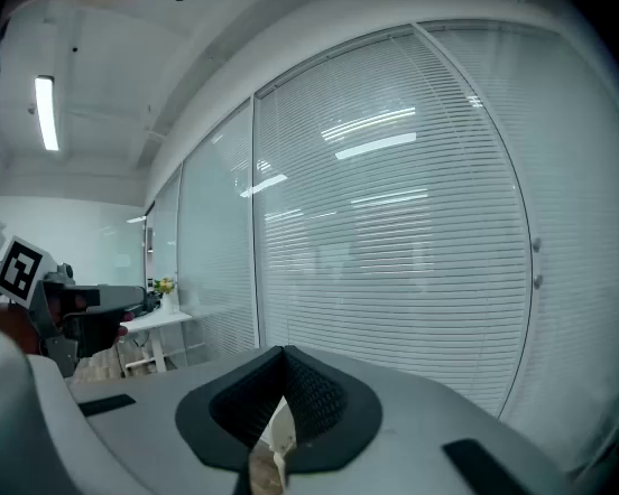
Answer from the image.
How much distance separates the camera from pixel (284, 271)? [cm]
Its depth is about 60.2 cm.
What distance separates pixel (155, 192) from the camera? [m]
It's 1.451 m away.
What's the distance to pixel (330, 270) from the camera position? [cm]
Looks like 52.0 cm.
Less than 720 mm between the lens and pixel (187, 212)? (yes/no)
no
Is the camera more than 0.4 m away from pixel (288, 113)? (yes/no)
yes
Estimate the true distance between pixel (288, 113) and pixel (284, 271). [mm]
About 670 mm, straight-line.
